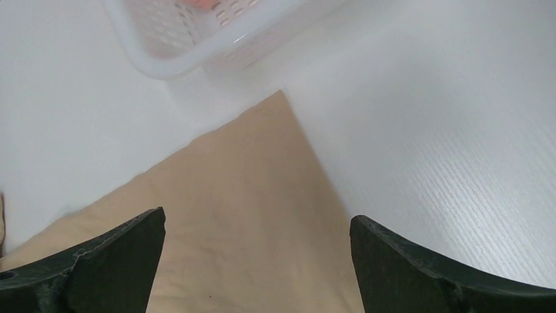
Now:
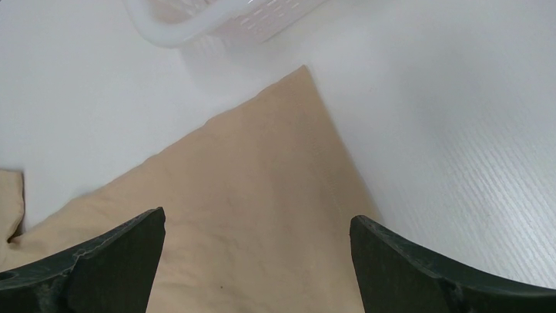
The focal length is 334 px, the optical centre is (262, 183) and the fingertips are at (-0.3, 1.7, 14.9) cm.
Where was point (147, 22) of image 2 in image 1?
[140, 57]
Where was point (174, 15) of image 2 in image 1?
[162, 47]
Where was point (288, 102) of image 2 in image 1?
[267, 122]
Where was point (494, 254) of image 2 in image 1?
[451, 252]
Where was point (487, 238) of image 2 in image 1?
[444, 239]
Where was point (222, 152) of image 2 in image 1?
[206, 169]
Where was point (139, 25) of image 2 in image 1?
[133, 60]
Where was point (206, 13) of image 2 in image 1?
[194, 51]
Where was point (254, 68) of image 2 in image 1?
[234, 92]
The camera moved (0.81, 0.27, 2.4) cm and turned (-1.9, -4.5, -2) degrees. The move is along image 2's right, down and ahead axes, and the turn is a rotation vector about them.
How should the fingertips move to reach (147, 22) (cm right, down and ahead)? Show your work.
Same point in image 1: (140, 57)
Lens distortion: small
Without the rotation = (140, 57) rotated by (1.9, 4.5, 2) degrees = (172, 44)
Shift in x = 172 - 147 = 25 px
Pixels from centre = 172 - 262 = -90 px
Depth = (focal length * move right - pixels from centre * move ahead) / shift = (334 * 0.81 - (-90) * 2.4) / 25 = (270.54 - (-216)) / 25 = 486.54 / 25 = 19.5 cm
Right of the camera = (x - centre x) * depth / focal length = (147 - 262) * 19.5 / 334 = -6.7 cm
Down from the camera = (y - centre y) * depth / focal length = (22 - 183) * 19.5 / 334 = -9.4 cm
Offset = (right, down, depth) - fingertips = (-6.7, -9.4, 19.5) - (-0.3, 1.7, 14.9) = (-6.4, -11.1, 4.6) cm
Would closing now pinch that exact spot? no
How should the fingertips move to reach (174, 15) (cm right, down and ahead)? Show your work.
Same point in image 1: (162, 47)
Lens distortion: small
Without the rotation = (162, 47) rotated by (1.9, 4.5, 2) degrees = (194, 34)
Shift in x = 194 - 174 = 20 px
Pixels from centre = 194 - 262 = -68 px
Depth = (focal length * move right - pixels from centre * move ahead) / shift = (334 * 0.81 - (-68) * 2.4) / 20 = (270.54 - (-163.2)) / 20 = 433.74 / 20 = 21.7 cm
Right of the camera: about -5.8 cm
Down from the camera: about -11.1 cm
Offset = (right, down, depth) - fingertips = (-5.8, -11.1, 21.7) - (-0.3, 1.7, 14.9) = (-5.5, -12.8, 6.8) cm
Would closing now pinch that exact spot? no
